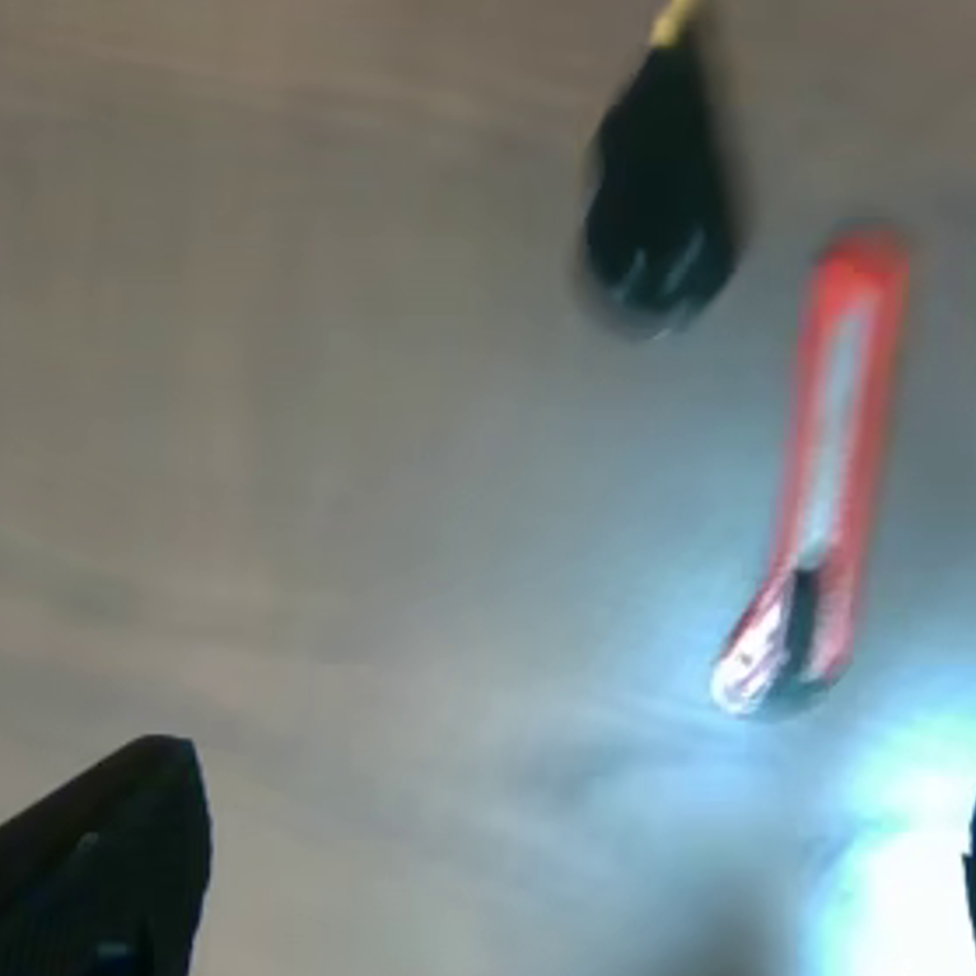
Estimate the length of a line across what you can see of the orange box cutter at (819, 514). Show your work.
Actual size ~ 15.3 cm
Edge pixels: (769, 711), (890, 236)
Size in pixels = sqrt((890 - 769)**2 + (711 - 236)**2) = 490 px
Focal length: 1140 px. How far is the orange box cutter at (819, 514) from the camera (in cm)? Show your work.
Distance = focal length * actual size / size in pixels = 1140 * 15.3 / 490 = 35.6 cm
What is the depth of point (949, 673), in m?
0.349
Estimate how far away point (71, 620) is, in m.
0.461
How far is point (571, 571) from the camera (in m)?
0.384
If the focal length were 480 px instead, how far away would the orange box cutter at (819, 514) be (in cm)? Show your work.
Distance = focal length * actual size / size in pixels = 480 * 15.3 / 490 = 15.0 cm
